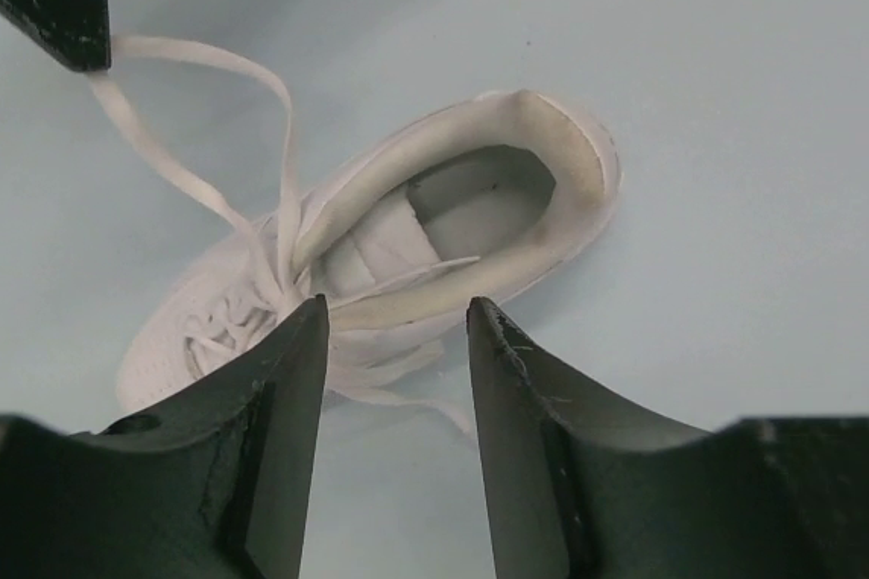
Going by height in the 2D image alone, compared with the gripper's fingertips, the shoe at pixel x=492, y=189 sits higher.
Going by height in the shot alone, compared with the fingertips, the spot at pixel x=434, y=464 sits lower.
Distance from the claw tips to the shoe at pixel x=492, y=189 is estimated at 13 cm.
